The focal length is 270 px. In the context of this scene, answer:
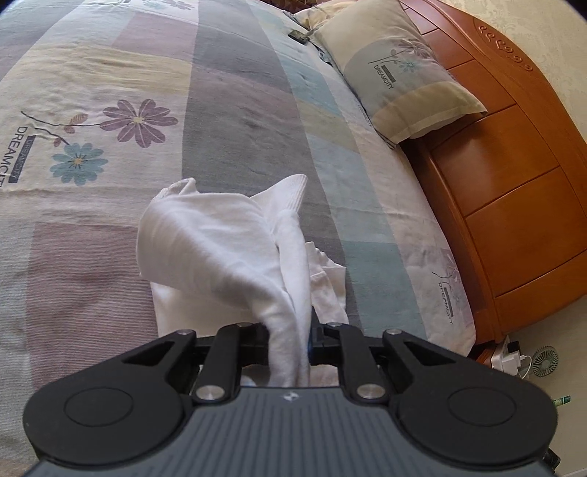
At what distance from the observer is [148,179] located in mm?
281

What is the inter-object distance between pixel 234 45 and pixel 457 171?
73.6 cm

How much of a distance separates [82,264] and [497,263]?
0.881 meters

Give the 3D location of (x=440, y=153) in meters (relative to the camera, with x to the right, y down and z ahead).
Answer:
(0.492, -0.311, 0.763)

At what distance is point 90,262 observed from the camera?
0.208m

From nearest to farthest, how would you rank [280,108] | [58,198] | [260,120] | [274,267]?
[274,267]
[58,198]
[260,120]
[280,108]

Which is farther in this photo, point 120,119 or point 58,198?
point 120,119

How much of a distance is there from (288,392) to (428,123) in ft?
2.777

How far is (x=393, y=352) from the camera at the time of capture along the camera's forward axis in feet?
0.262

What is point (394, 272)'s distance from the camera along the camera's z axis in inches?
18.94

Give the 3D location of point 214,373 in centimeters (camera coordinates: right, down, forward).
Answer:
(-2.1, 3.4, 6.7)

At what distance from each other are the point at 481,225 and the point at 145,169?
821 millimetres

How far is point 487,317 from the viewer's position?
61.3 cm

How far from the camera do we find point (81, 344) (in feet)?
0.572

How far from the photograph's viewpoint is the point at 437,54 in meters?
0.768

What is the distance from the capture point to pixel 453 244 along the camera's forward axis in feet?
2.355

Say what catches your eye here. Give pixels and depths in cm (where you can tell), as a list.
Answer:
- orange wooden headboard (513, 165): 58.6 cm
- small round fan (545, 361)
- white cotton shirt (234, 252): 11.6 cm
- pale printed pillow (403, 73): 64.9 cm
